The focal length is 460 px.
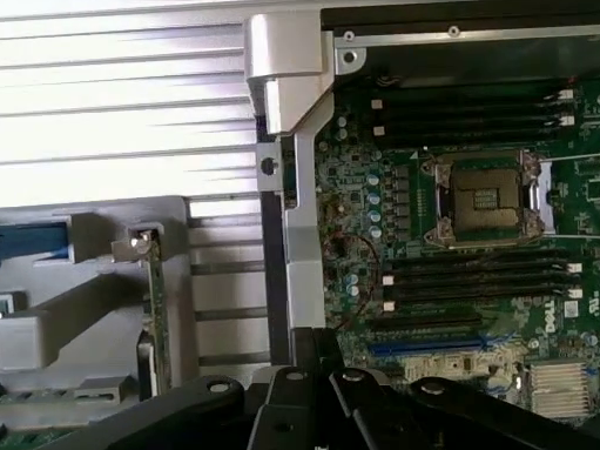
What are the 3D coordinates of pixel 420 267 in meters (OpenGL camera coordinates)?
(0.097, -0.034, -0.380)

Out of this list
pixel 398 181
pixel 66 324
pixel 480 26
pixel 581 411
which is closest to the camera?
pixel 480 26

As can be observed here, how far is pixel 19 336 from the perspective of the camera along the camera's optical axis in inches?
9.49

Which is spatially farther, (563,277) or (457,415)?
(563,277)

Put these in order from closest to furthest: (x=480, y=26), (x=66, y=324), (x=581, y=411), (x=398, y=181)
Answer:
(x=480, y=26) < (x=66, y=324) < (x=398, y=181) < (x=581, y=411)

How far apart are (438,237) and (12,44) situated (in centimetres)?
38.8

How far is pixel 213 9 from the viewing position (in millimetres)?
376

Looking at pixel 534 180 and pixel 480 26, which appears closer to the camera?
pixel 480 26

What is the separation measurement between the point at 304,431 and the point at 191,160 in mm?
326

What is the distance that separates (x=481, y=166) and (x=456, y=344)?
0.481ft

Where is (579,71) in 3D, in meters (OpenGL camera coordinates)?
(0.206, 0.114, -0.344)

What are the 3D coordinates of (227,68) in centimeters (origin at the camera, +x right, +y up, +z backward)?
(-6.1, 13.1, -38.0)

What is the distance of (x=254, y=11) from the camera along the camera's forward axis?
378mm

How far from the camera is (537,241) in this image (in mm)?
385

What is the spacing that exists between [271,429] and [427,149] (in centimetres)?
32.4

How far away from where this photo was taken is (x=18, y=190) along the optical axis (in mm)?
375

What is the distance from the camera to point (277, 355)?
1.256 ft

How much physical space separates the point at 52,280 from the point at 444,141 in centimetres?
34.2

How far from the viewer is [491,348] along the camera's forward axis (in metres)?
0.39

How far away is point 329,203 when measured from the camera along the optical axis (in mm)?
374

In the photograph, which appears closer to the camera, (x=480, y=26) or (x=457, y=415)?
(x=457, y=415)

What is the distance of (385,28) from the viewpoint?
219 mm

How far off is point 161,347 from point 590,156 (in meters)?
0.37
